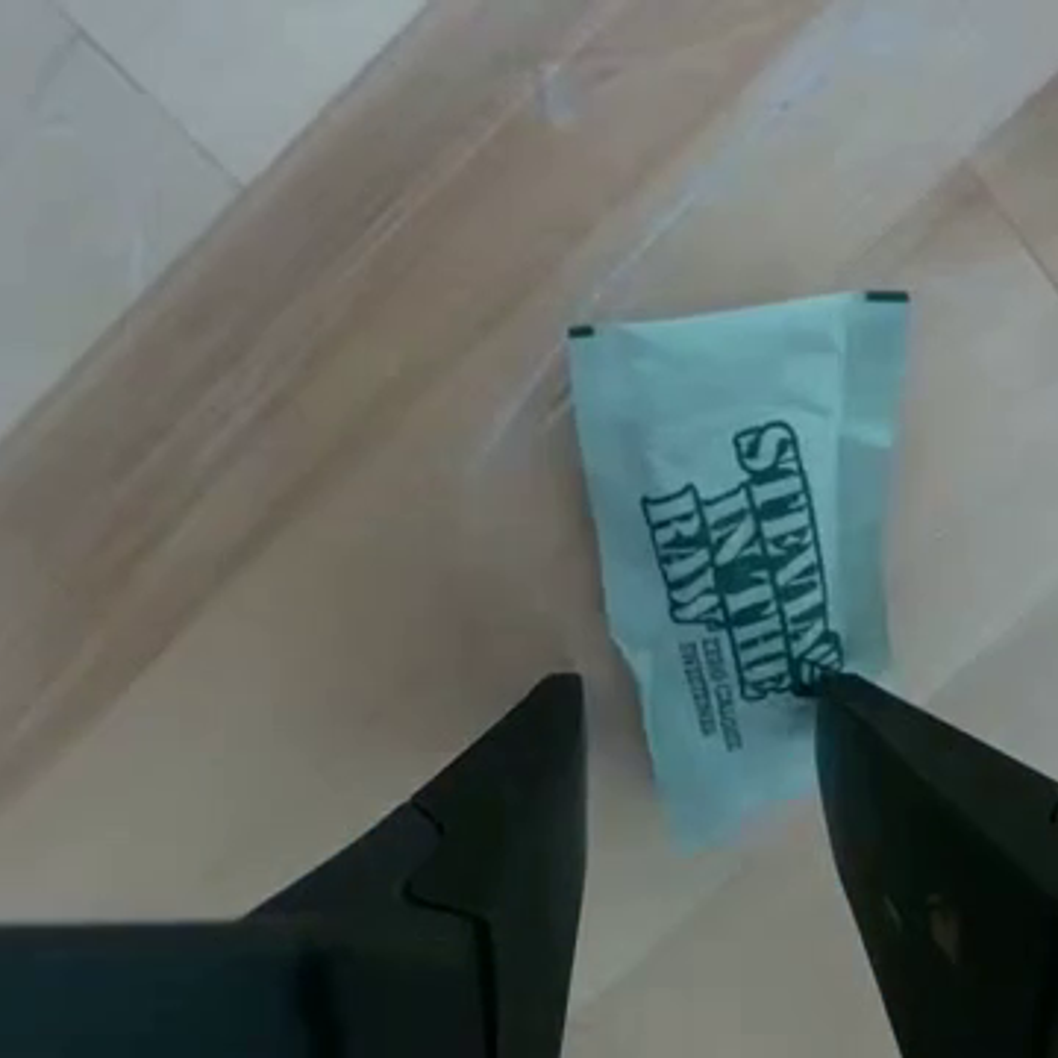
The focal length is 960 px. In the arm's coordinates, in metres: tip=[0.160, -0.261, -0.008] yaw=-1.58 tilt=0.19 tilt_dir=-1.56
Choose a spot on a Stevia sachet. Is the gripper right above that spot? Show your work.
Stevia sachet: pixel (739, 551)
Going straight down, the gripper lands at: (695, 703)
Error right in the picture ≈ 0.004 m
Error up in the picture ≈ 0.018 m
Picture right, in the arm's axes = (cos(yaw), sin(yaw)) = (cos(-1.58), sin(-1.58)) = (-0.009, -1.000)
Picture up, in the arm's axes = (-sin(yaw), cos(yaw)) = (1.000, -0.009)
Move = error right · picture right + error up · picture up = 0.004 · (-0.009, -1.000) + 0.018 · (1.000, -0.009) = (0.018, -0.004) m
Goal = tip + move = (0.160, -0.261) + (0.018, -0.004) = (0.178, -0.265) m
Distance to move = √(0.018² + (-0.004)²) = 0.018 m
Lined up (within 0.02 m)? 0.018 < 0.02, so yes
